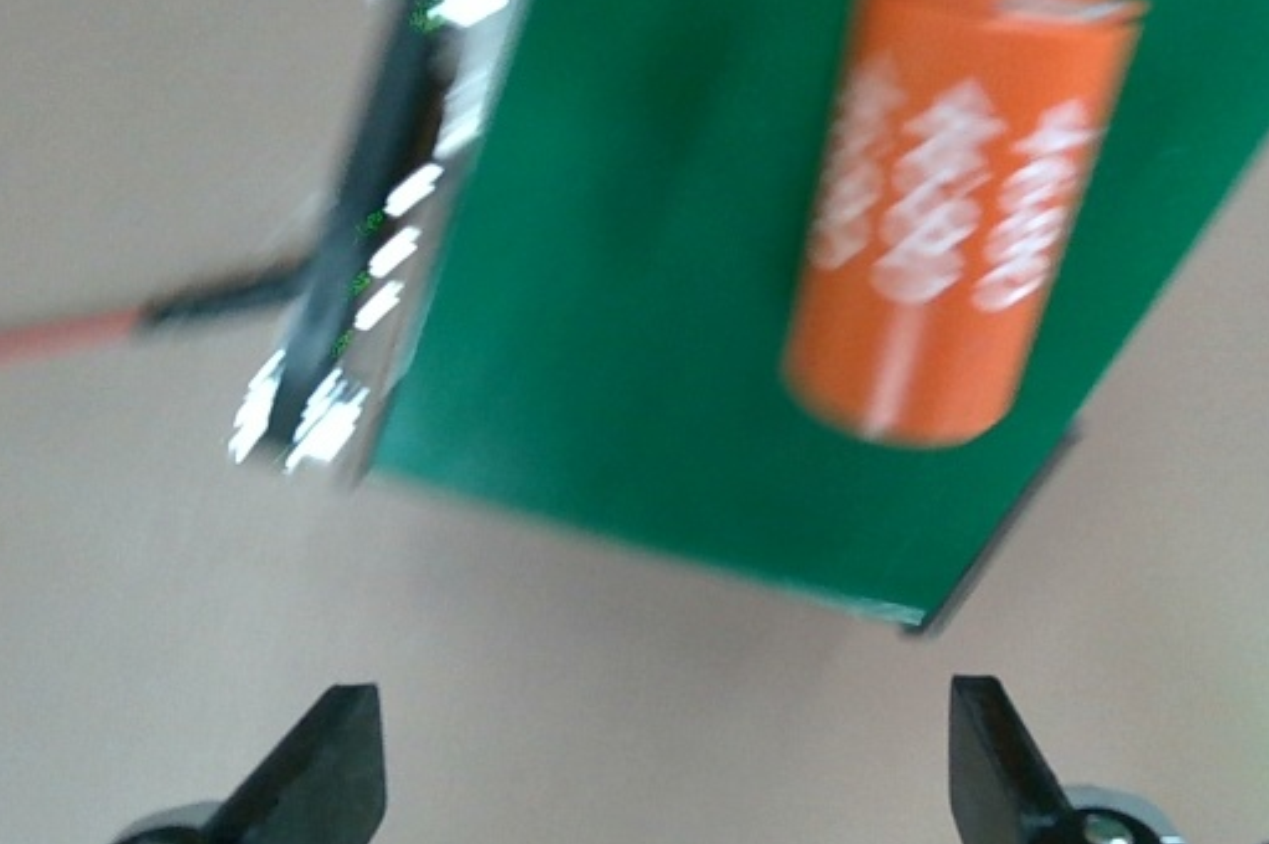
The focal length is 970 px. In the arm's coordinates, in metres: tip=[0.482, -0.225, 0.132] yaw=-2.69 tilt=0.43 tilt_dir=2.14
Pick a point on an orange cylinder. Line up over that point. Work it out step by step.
Orange cylinder: pixel (957, 229)
Where the gripper would land: (670, 458)
Gap right in the picture ~ 0.051 m
Gap up in the picture ~ 0.072 m
Picture right, in the arm's axes = (cos(yaw), sin(yaw)) = (cos(-2.69), sin(-2.69)) = (-0.900, -0.436)
Picture up, in the arm's axes = (-sin(yaw), cos(yaw)) = (0.436, -0.900)
Move = gap right * picture right + gap up * picture up = 0.051 * (-0.900, -0.436) + 0.072 * (0.436, -0.900) = (-0.015, -0.087) m
Goal = tip + move = (0.482, -0.225) + (-0.015, -0.087) = (0.467, -0.312) m
Distance to move = sqrt((-0.015)**2 + (-0.087)**2) = 0.088 m
Lined up before moving (within 0.02 m)? 0.088 >= 0.02, so no
